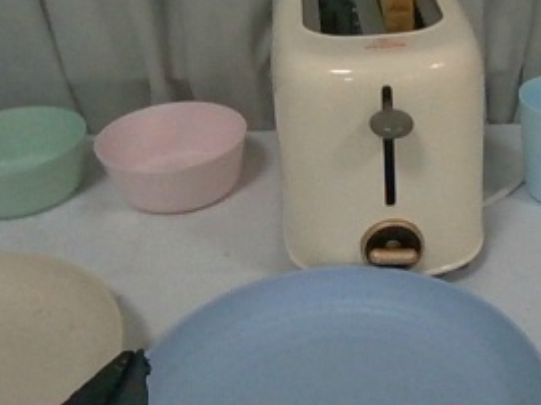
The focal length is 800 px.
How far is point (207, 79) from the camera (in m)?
0.696
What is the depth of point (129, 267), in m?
0.567
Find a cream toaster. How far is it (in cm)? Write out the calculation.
Location: (379, 111)
Endpoints: (275, 118), (483, 118)
Size in the image = 483 - 275 = 208 px
Physical size ≈ 12.9 cm
Distance from the camera = focal length · physical size / size in the image = 800 · 12.9 / 208 = 49.6 cm
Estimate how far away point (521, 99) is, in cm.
60.1
